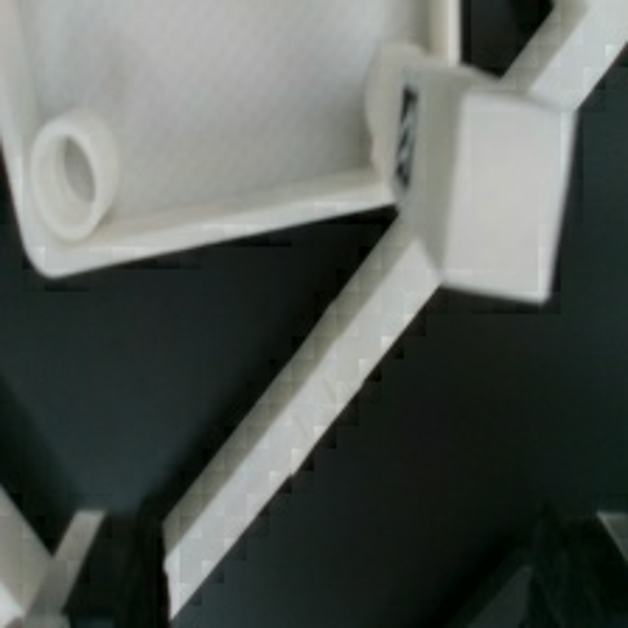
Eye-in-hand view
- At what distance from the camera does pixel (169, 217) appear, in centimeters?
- Around 23.2 cm
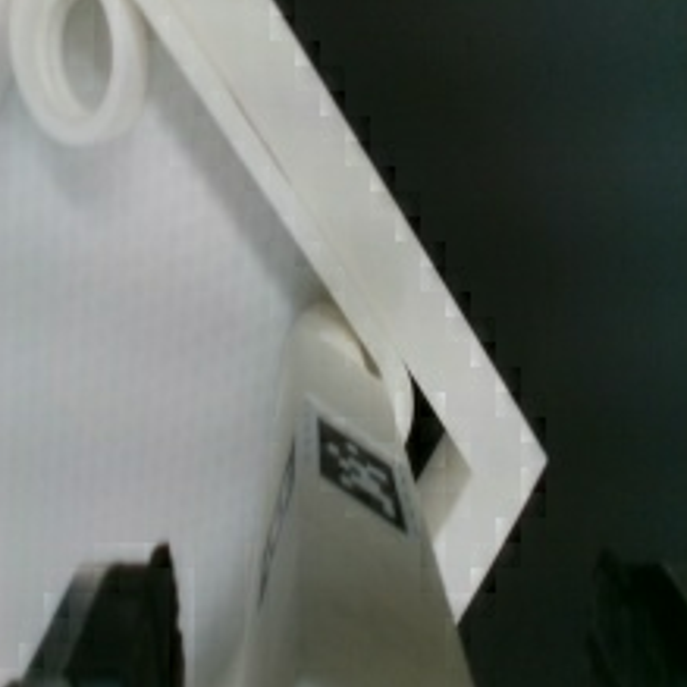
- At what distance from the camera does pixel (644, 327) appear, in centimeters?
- Around 21.3 cm
